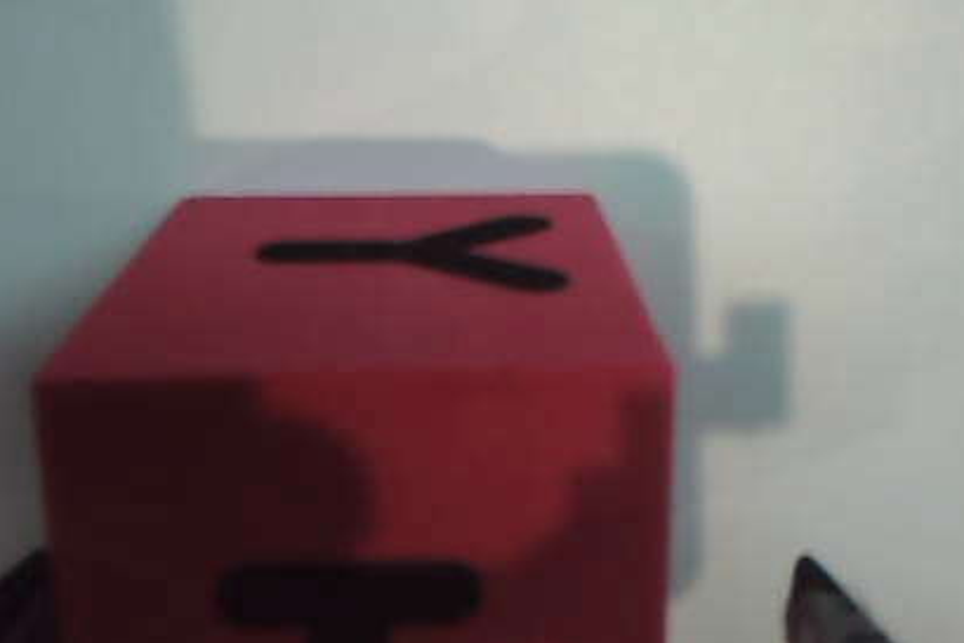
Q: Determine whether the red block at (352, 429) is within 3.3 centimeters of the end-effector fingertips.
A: yep
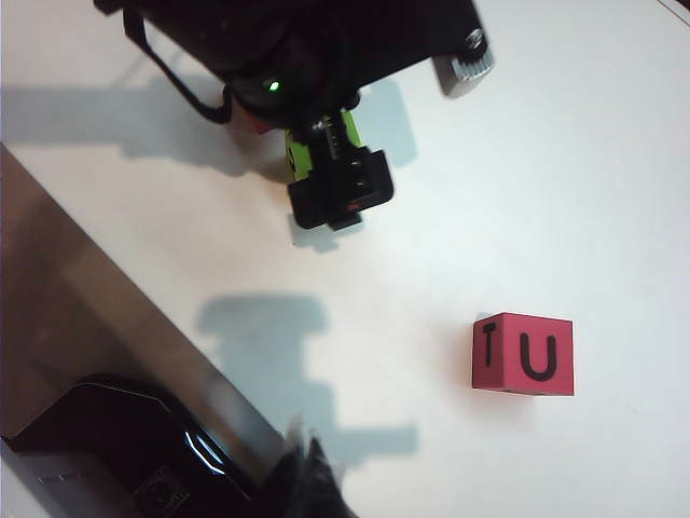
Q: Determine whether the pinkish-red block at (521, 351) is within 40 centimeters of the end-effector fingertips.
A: yep
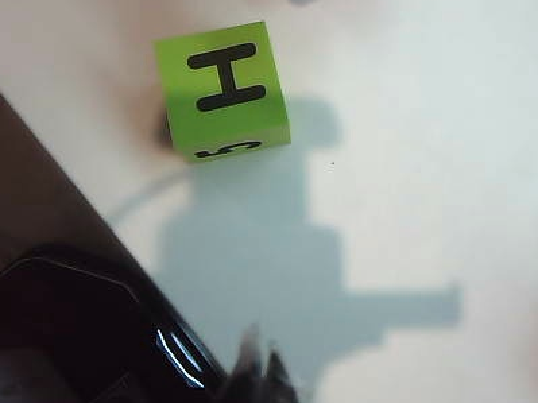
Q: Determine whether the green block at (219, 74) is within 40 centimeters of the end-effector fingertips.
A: yep
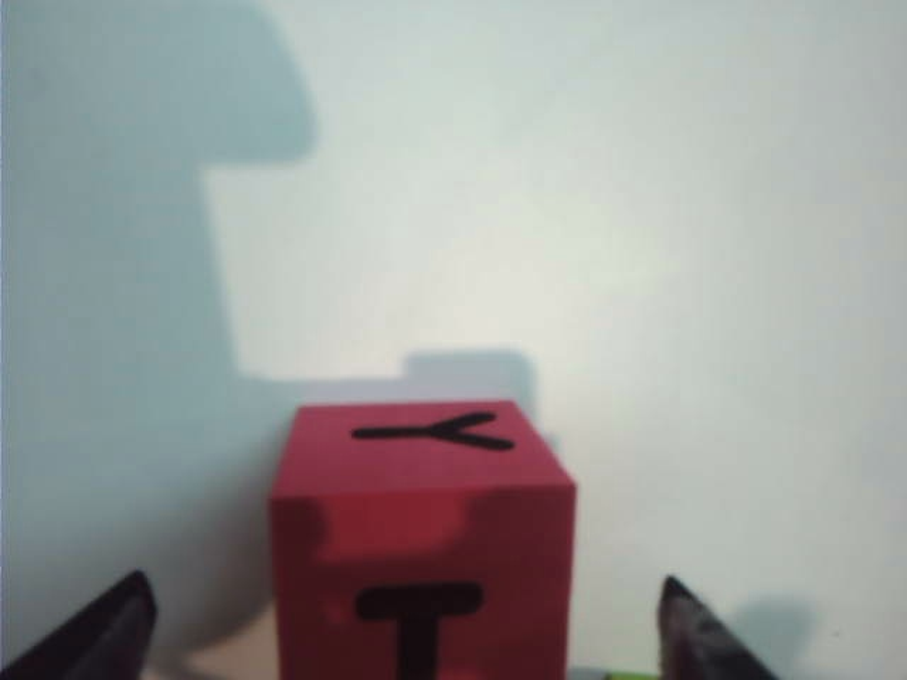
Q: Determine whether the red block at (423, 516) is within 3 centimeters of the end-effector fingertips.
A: yep
